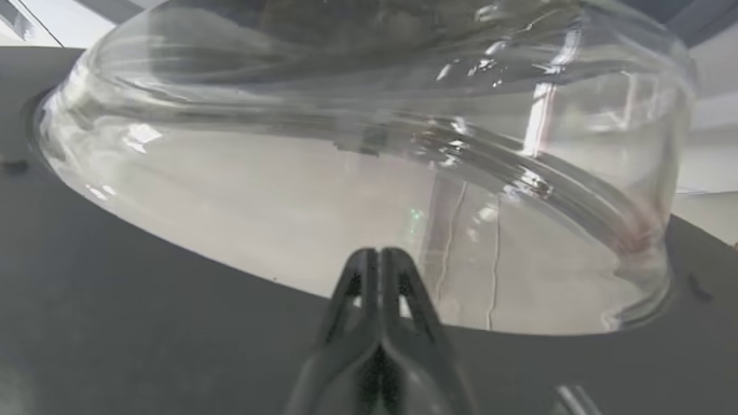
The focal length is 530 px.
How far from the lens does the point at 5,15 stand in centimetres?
41.6

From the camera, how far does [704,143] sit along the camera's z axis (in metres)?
0.408

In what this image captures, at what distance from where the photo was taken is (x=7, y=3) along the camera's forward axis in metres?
0.395

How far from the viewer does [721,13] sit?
10.66 inches

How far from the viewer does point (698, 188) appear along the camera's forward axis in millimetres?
568

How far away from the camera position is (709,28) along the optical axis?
284 millimetres

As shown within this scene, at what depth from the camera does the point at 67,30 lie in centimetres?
41.4
